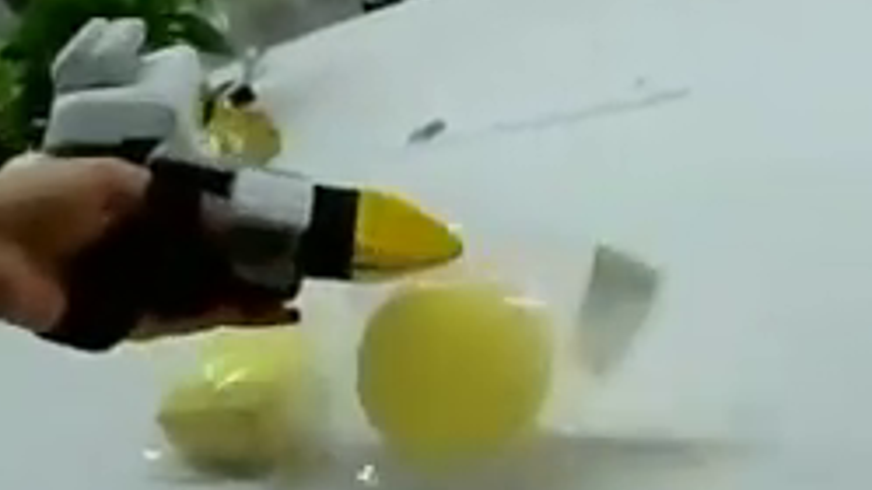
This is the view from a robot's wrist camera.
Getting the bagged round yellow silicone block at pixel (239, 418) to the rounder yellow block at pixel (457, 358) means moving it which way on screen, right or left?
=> right
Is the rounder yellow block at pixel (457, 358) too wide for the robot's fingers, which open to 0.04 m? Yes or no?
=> yes
